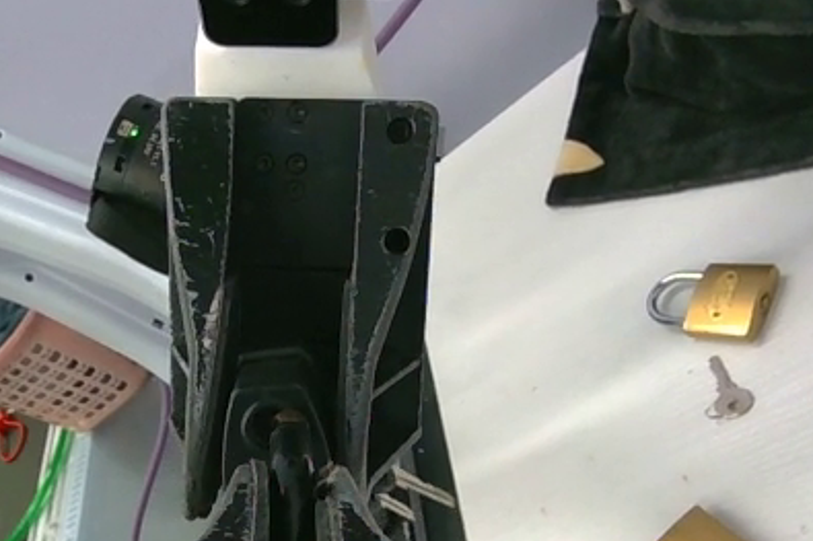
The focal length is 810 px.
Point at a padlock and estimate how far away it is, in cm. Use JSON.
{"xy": [731, 299], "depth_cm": 46.6}
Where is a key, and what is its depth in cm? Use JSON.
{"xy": [735, 398], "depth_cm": 45.4}
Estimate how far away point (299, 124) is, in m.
0.233
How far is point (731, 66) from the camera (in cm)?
47.6
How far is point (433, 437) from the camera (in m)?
0.615
